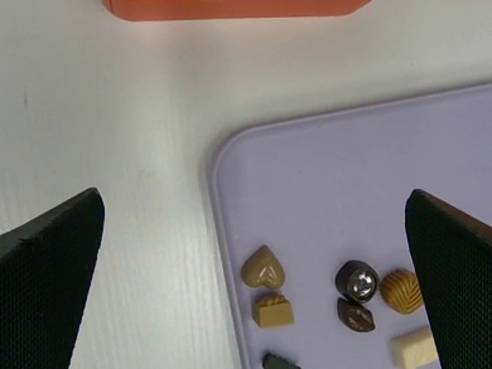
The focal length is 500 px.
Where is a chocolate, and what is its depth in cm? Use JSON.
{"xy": [355, 316], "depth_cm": 34.1}
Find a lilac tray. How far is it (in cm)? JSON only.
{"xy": [316, 188], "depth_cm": 34.4}
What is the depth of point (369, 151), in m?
0.354
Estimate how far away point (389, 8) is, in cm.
36.0
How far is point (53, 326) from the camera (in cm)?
11.4
